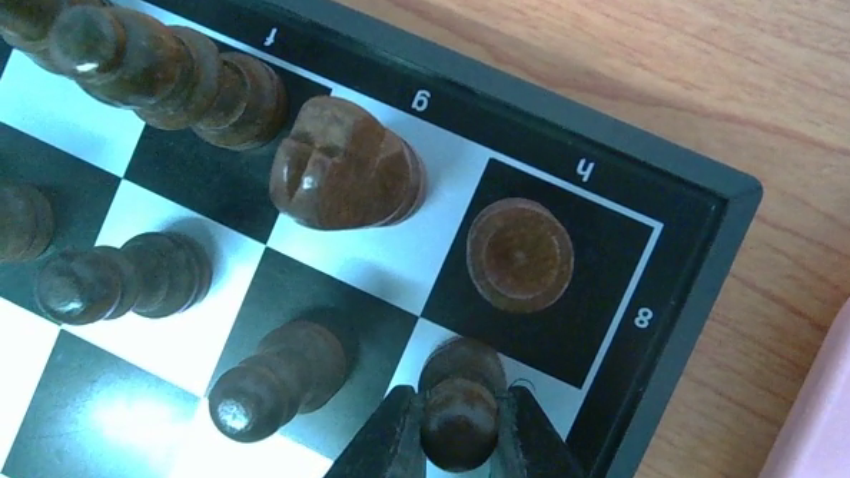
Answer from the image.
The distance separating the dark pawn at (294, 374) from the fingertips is 3 cm.
